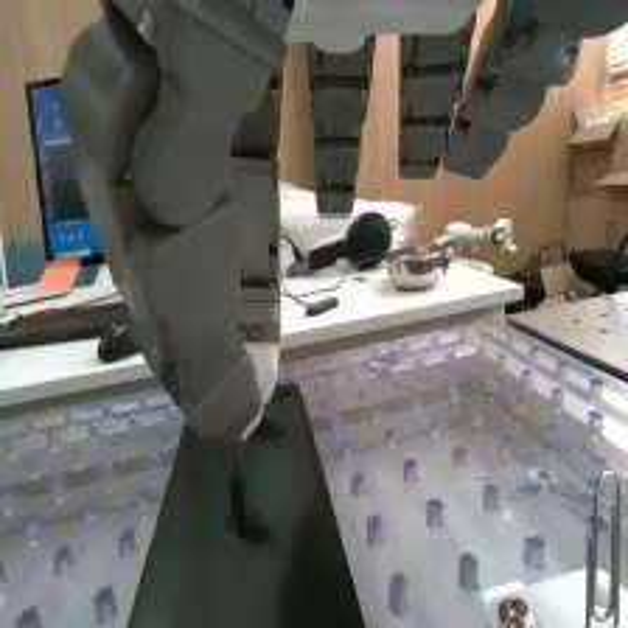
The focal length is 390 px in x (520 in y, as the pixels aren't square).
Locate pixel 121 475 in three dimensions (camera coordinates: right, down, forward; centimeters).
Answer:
(-10.2, 6.4, 19.9)

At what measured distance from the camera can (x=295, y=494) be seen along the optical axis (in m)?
0.154

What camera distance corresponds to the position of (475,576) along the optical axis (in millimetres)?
124

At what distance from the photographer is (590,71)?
8.916ft

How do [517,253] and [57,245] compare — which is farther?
[517,253]

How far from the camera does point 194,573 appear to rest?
127 mm

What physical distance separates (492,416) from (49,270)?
97.0cm

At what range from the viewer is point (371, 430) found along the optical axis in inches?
8.14

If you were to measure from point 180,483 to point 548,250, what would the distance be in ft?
10.616

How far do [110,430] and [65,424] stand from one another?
4.1cm

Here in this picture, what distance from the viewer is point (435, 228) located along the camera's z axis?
8.506 feet

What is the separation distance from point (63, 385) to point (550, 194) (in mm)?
3146

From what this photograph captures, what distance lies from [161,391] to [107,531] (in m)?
0.121

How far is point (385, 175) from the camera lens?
2449mm

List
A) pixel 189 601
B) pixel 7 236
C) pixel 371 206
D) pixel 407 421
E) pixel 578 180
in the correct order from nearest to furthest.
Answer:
pixel 189 601 < pixel 407 421 < pixel 371 206 < pixel 7 236 < pixel 578 180

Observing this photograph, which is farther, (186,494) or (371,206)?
(371,206)

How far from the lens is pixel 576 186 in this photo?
9.122 feet

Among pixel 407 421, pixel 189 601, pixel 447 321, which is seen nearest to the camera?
pixel 189 601

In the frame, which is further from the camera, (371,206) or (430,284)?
(371,206)

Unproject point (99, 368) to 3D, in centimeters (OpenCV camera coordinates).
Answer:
(-31.4, 6.1, 54.8)

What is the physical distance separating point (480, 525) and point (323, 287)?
0.666m

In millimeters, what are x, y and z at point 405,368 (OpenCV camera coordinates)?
(60, 29, 265)

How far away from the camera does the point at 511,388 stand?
225 mm
